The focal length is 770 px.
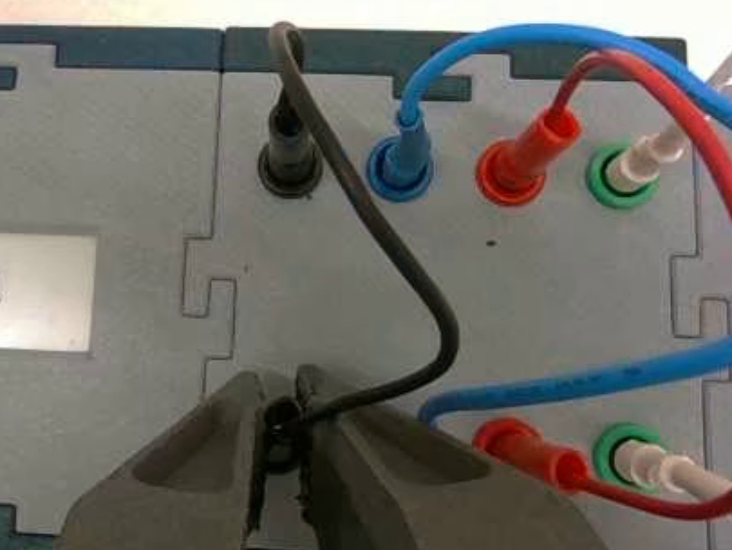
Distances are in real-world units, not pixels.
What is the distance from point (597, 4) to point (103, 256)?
0.649 ft

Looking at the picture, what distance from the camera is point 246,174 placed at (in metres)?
0.165

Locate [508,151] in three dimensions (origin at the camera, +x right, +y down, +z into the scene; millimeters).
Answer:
(28, -25, 161)

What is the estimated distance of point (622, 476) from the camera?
16.4 cm

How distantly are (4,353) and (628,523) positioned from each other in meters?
0.133

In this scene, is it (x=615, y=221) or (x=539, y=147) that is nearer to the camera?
(x=539, y=147)

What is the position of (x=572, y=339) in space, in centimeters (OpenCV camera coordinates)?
(4.1, 1.3, 16.8)

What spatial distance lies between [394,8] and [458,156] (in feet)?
0.390

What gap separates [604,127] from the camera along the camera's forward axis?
175 mm

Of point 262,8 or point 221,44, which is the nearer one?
point 221,44

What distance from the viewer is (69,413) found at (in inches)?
6.11

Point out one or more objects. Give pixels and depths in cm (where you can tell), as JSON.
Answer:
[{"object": "black wire", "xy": [427, 303]}, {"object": "black plug", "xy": [290, 151], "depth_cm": 14.6}]

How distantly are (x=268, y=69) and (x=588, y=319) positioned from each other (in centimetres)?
8.6

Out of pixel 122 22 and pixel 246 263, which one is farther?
pixel 122 22

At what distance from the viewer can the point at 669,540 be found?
164 mm

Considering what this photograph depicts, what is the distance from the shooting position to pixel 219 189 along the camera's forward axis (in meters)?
0.164

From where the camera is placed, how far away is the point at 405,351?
0.164 m

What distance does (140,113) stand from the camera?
0.540ft
